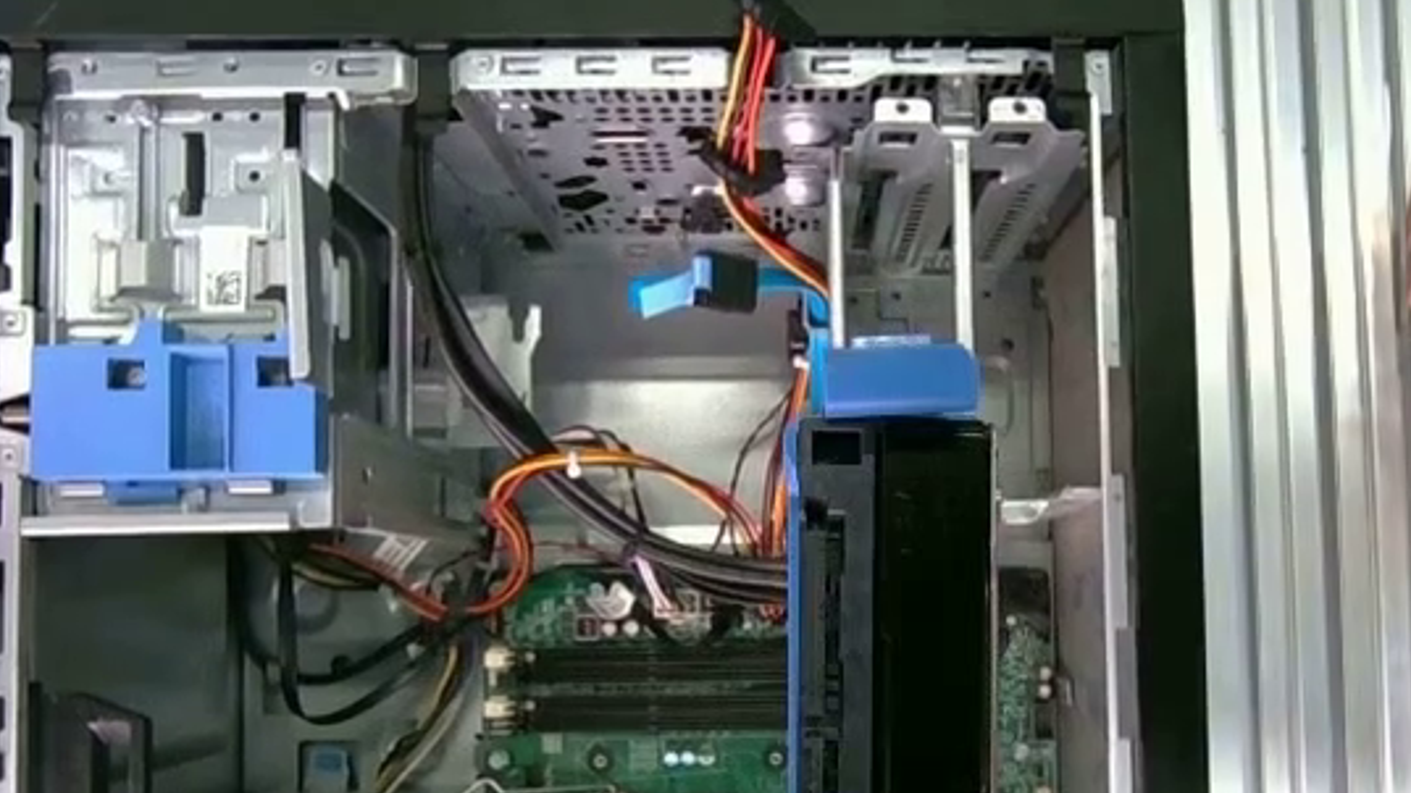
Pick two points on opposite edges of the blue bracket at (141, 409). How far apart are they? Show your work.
Real size ≈ 8.2 cm
Edges: (32, 409), (327, 409)
Size in pixels = 327 - 32 = 295 px
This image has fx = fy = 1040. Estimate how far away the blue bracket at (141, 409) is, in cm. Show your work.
Distance = focal length · real size / size in pixels = 1040 · 8.2 / 295 = 28.9 cm
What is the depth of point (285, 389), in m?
0.292
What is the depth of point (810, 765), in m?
0.124
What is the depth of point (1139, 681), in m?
0.297
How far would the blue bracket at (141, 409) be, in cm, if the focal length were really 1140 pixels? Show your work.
Distance = focal length · real size / size in pixels = 1140 · 8.2 / 295 = 31.7 cm
